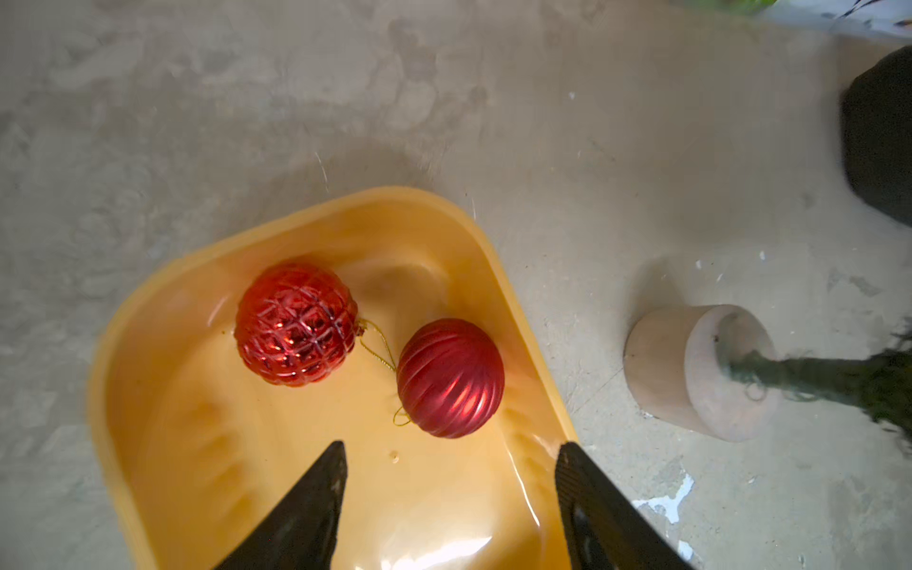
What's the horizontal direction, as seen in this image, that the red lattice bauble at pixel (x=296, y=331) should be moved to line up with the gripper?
Right.

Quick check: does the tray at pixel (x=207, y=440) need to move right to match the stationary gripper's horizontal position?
Yep.

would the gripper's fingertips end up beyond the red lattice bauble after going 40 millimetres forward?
Nope.

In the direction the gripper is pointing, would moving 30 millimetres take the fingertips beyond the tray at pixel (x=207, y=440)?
Nope.

